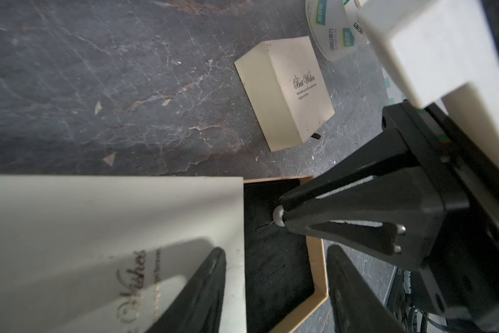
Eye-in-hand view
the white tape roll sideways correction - Right by 3.0 inches.
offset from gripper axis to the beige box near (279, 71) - Right by 0.1 inches, then up by 2.4 inches.
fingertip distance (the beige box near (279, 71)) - 4.7 inches.
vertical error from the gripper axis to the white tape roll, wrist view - Up by 4.6 inches.
